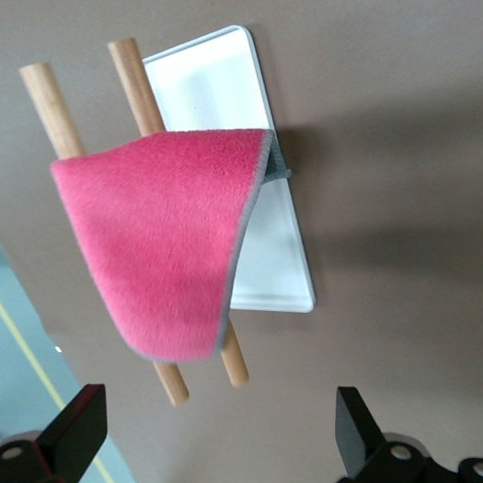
Query: Compare the small white tray located at (214, 91) and the magenta-red cloth located at (164, 242): which is nearer the fingertips?
1: the magenta-red cloth
2: the small white tray
Result: 1
